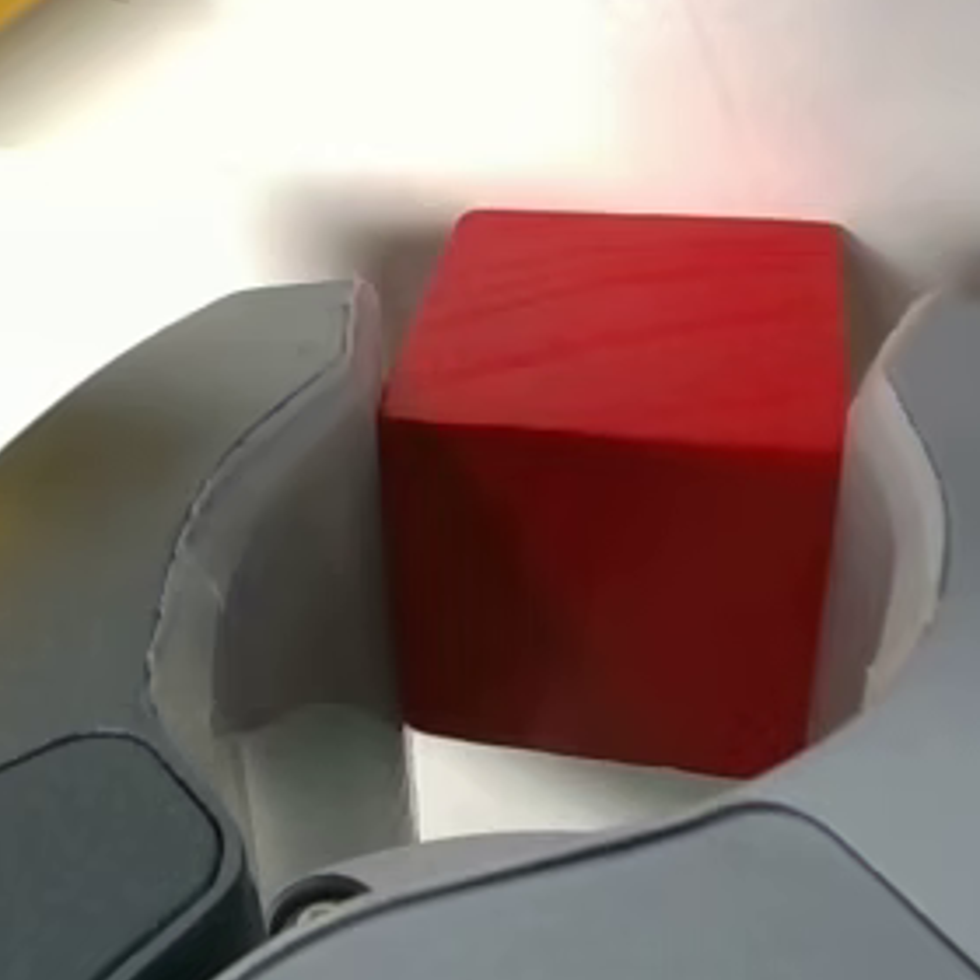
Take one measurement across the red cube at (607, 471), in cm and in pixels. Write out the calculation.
Real span ≈ 5.4 cm
Edges: (574, 754), (637, 218)
Apparent span = √((637 - 574)² + (754 - 218)²) = 540 px
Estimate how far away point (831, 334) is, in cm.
12.2
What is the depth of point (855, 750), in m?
0.07
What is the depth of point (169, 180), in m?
0.16
